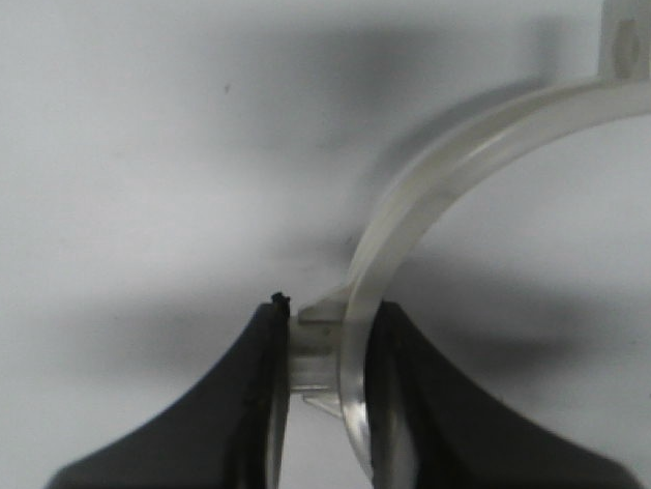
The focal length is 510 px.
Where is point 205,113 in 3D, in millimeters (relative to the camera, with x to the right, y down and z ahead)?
(-31, -34, 131)

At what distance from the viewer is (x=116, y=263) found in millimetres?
139

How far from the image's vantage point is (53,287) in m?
0.14

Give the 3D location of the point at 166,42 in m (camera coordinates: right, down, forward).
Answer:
(-0.040, -0.051, 0.126)

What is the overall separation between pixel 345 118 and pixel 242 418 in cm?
8.4

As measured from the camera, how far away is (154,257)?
139 mm

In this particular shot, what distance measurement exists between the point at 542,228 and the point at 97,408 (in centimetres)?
13.7

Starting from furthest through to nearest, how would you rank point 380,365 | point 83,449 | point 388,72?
point 83,449 > point 388,72 > point 380,365

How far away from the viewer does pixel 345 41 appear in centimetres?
12.8

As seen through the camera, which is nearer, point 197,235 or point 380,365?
point 380,365

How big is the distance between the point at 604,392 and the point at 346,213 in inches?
3.83

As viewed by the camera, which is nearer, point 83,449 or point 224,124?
point 224,124

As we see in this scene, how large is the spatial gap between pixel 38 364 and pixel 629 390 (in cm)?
17.4

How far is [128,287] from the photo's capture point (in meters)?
0.14

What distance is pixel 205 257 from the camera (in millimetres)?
140

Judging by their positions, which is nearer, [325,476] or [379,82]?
[379,82]

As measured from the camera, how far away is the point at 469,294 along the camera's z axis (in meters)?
0.15

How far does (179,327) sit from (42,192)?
0.05 metres

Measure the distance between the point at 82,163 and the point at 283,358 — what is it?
0.07 m

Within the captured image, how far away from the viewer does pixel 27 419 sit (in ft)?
0.49

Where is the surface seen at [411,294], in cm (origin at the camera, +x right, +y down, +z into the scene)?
(2.4, 1.4, 14.5)

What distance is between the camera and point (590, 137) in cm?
13.8

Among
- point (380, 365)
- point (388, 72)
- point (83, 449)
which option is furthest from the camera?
point (83, 449)
